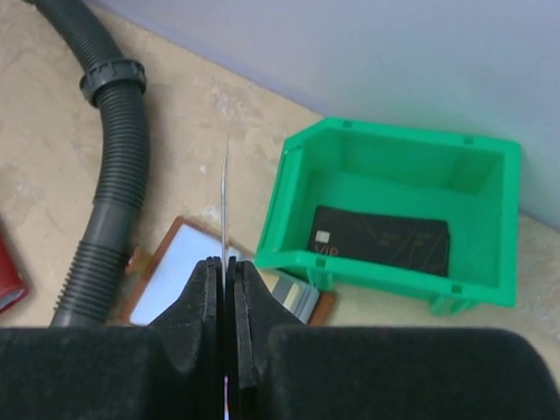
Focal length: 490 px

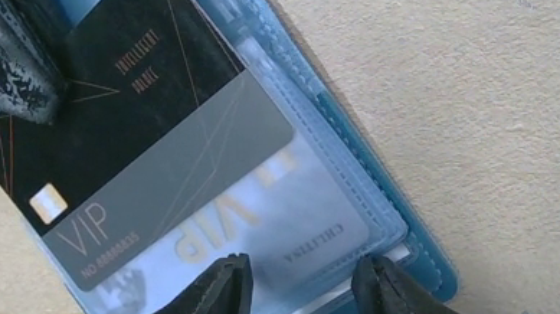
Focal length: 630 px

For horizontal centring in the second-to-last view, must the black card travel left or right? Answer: left
